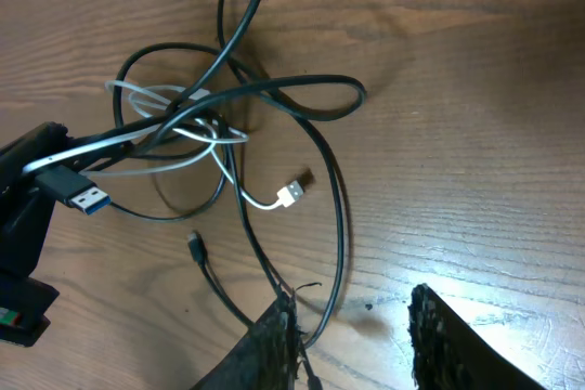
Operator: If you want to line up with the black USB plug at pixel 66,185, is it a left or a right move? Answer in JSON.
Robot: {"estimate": "left"}
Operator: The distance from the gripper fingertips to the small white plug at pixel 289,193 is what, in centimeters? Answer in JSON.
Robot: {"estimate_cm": 18.7}
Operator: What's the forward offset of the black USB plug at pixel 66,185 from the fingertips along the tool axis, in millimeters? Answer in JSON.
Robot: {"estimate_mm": 91}
